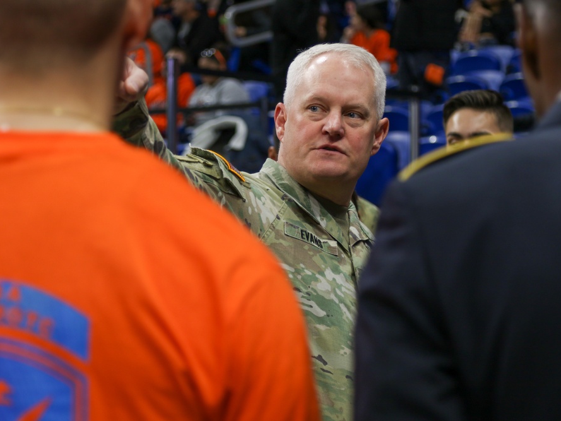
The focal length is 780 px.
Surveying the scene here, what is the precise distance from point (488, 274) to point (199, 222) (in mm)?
330

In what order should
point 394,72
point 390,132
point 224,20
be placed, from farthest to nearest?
point 224,20 → point 394,72 → point 390,132

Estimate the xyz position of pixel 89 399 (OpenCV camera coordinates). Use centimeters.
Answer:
(-18, 18, 75)

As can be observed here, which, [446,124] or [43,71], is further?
[446,124]

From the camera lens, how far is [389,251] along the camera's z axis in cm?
89

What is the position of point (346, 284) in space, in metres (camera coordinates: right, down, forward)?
(0.17, 0.19, 1.98)

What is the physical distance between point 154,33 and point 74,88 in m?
8.92

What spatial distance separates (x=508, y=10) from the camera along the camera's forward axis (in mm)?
8391

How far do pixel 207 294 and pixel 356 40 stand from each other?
27.2ft

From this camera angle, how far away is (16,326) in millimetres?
753

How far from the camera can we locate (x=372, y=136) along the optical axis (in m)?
2.30

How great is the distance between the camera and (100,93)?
828 millimetres

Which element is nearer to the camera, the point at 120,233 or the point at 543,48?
the point at 120,233

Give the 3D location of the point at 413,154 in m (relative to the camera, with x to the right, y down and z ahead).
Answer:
(0.84, -0.35, 4.87)

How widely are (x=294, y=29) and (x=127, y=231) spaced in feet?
19.7

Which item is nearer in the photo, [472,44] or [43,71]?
[43,71]

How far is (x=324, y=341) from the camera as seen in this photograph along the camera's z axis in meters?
1.82

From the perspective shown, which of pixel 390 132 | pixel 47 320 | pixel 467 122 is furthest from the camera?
pixel 390 132

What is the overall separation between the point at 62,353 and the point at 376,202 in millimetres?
4273

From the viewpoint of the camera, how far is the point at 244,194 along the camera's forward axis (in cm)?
190

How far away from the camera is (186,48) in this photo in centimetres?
939

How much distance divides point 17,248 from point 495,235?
509mm

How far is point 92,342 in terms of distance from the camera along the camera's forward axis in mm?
746
